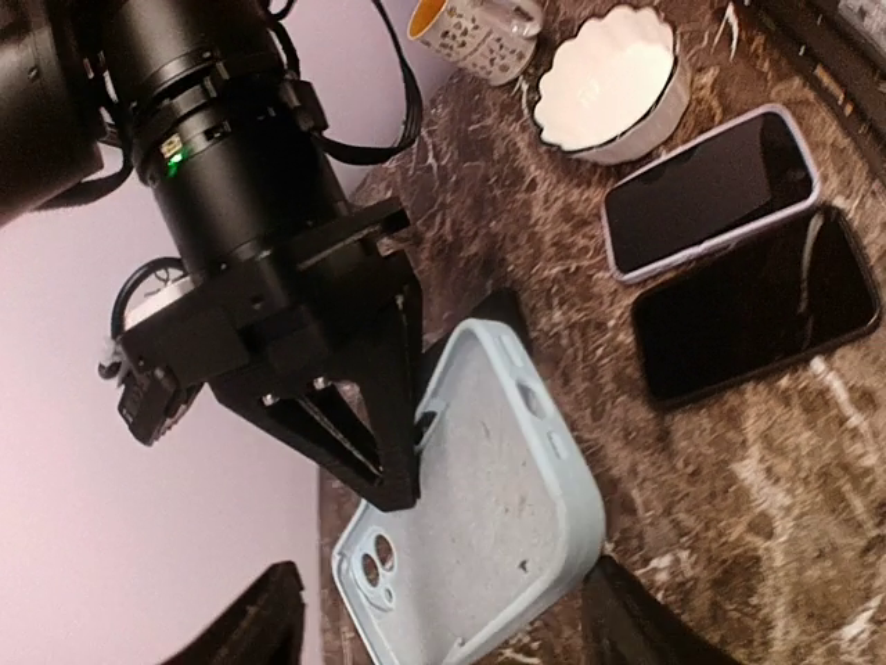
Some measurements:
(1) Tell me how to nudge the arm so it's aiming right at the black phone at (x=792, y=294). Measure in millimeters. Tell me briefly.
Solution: Just 187 millimetres to the right and 25 millimetres up.
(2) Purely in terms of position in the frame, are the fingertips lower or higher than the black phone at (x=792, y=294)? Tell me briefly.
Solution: The fingertips are lower in the frame.
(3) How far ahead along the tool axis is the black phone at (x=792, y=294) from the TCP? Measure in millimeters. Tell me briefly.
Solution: Approximately 130 millimetres.
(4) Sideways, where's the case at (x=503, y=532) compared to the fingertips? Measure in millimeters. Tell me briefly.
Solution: 17 millimetres to the right or so.
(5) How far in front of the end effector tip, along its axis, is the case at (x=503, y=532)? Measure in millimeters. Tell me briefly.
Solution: About 28 millimetres along the axis.
